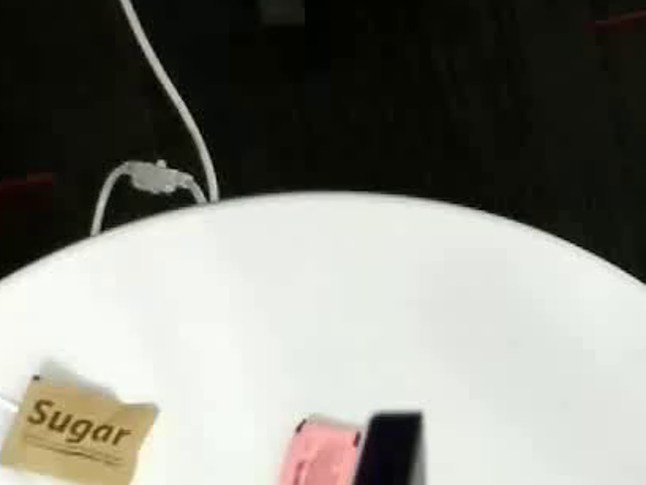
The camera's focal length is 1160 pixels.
the surface at (289, 229) range from camera (cm) = 58.1
the surface at (225, 278) range from camera (cm) = 58.2
the surface at (468, 128) range from camera (cm) = 130.9
the surface at (332, 237) range from camera (cm) = 58.4
the surface at (93, 199) range from camera (cm) = 130.5
the surface at (346, 316) range from camera (cm) = 59.0
